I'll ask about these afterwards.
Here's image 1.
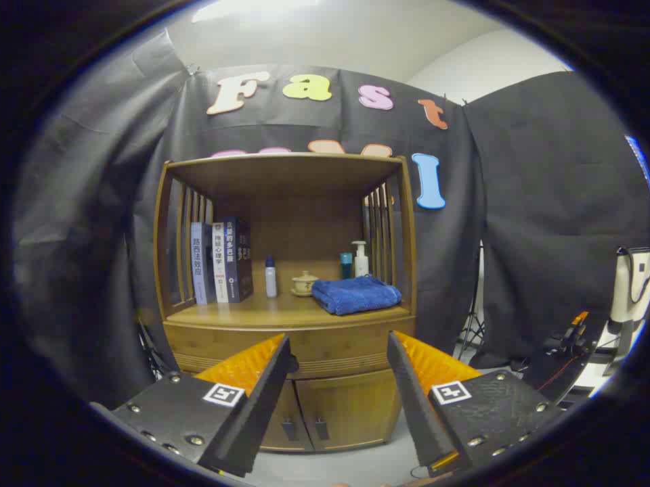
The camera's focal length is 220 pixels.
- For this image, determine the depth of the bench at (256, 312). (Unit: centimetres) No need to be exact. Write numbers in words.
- Forty-seven centimetres
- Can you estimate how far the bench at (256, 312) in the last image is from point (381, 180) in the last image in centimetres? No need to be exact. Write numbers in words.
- Fifty-two centimetres
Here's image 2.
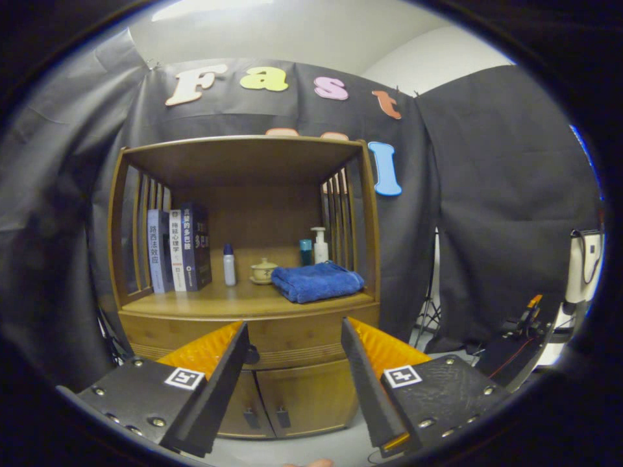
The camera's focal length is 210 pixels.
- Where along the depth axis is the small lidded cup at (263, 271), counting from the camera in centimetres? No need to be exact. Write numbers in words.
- Fifty-eight centimetres
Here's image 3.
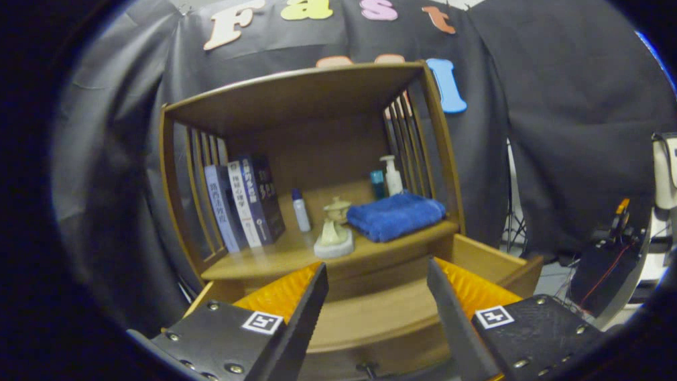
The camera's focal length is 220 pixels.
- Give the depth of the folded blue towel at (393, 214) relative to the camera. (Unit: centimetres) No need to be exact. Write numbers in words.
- Forty-one centimetres
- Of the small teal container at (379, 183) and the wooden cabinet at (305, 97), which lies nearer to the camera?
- The wooden cabinet
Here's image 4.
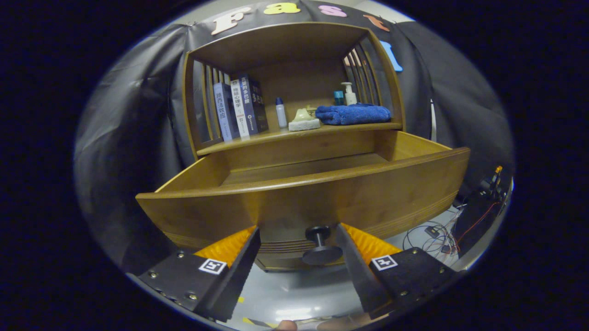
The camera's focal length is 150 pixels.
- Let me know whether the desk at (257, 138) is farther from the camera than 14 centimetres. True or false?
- True
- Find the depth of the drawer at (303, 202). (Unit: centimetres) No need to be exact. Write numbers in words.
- Thirteen centimetres
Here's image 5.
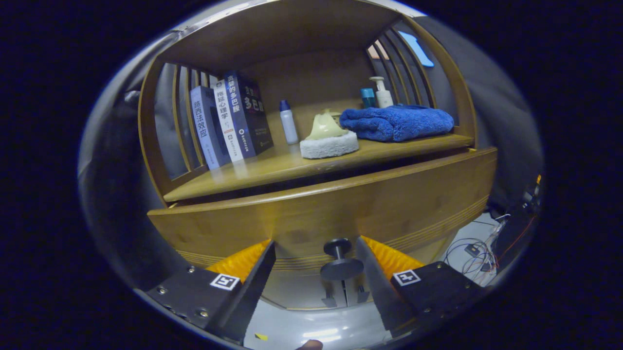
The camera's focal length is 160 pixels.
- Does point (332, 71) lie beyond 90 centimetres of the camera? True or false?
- False
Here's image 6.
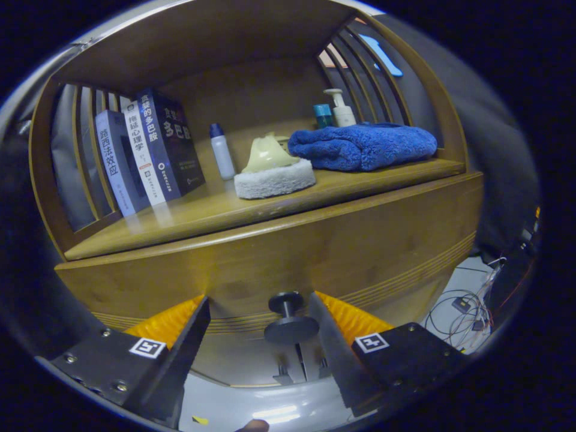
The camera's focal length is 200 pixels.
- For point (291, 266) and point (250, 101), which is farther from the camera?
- Point (250, 101)
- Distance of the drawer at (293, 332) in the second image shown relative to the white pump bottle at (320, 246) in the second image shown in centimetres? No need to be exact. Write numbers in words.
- Thirty-five centimetres
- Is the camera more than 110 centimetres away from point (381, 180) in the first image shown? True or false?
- False
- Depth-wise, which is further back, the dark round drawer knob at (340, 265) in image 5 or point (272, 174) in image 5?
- Point (272, 174) in image 5
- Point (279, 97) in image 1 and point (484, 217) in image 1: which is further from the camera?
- Point (484, 217) in image 1
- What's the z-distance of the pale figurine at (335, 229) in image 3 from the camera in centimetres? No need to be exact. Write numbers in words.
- Forty-one centimetres
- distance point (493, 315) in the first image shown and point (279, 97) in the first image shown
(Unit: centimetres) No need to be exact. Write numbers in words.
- One hundred sixty-nine centimetres
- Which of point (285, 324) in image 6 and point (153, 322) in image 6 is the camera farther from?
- Point (285, 324) in image 6
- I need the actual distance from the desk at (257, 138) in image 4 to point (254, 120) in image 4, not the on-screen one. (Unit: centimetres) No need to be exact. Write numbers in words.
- Nineteen centimetres
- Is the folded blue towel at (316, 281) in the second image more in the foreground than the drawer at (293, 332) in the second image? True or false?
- False
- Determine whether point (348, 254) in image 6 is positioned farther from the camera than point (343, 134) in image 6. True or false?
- False
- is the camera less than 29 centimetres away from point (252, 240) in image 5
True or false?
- True
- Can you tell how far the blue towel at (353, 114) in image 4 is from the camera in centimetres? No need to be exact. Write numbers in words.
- Thirty-one centimetres
